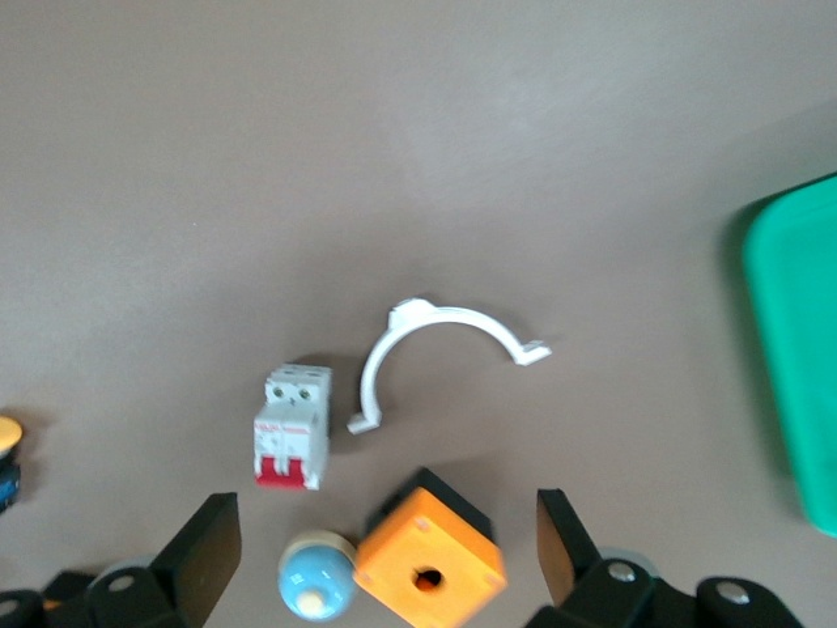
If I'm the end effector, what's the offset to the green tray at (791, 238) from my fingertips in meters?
0.264 metres to the right, 0.091 metres up, 0.186 metres forward
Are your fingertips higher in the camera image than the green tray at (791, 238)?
no
